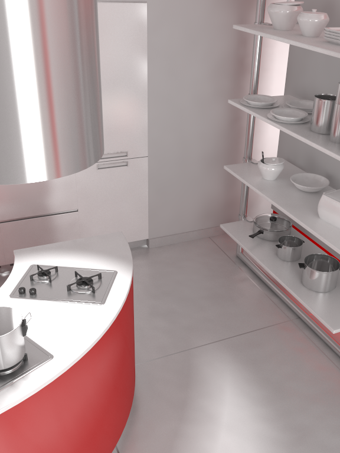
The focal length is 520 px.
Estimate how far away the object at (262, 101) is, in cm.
370.2
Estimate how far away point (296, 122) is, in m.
3.396
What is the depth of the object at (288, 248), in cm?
383.5
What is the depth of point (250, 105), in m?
3.701
